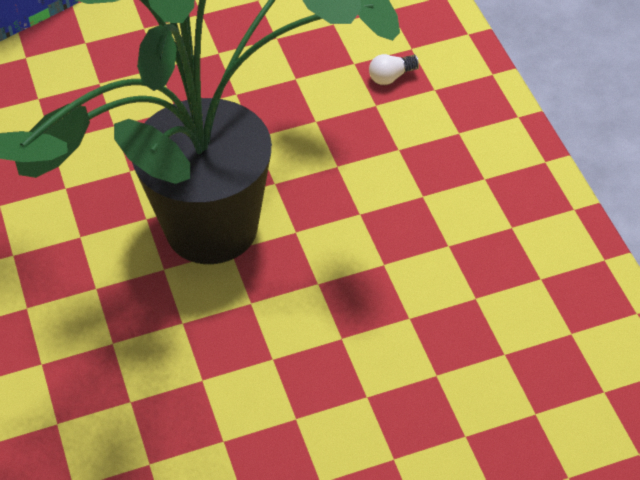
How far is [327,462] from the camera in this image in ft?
2.71

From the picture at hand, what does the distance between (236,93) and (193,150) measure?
0.507ft

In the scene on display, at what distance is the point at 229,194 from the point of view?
2.802ft

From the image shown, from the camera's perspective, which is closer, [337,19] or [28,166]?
[337,19]

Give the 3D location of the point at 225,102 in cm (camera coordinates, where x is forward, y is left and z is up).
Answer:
(90.3, 6.2, 9.1)

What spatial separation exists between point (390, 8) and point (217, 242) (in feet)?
0.65

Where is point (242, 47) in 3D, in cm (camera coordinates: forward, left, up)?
(86.4, 4.9, 12.1)

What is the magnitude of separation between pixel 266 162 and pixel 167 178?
0.08 m

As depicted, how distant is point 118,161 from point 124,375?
0.18 m

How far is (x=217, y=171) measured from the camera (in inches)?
34.09

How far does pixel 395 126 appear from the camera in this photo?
998 mm

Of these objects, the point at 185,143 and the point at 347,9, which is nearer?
the point at 347,9

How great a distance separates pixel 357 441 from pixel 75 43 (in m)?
0.41

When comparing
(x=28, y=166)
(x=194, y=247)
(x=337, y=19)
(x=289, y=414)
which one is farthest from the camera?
(x=194, y=247)

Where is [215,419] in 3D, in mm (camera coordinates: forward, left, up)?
(848, 65, -111)

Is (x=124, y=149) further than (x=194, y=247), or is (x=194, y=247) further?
(x=194, y=247)

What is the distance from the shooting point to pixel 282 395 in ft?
2.81

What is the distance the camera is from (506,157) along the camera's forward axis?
977mm

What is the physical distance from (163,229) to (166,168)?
106 millimetres

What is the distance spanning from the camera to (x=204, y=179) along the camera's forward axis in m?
0.86

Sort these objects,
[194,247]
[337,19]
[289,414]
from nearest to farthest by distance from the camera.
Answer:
[337,19] → [289,414] → [194,247]

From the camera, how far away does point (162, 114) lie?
2.946ft

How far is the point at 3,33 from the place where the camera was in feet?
3.47
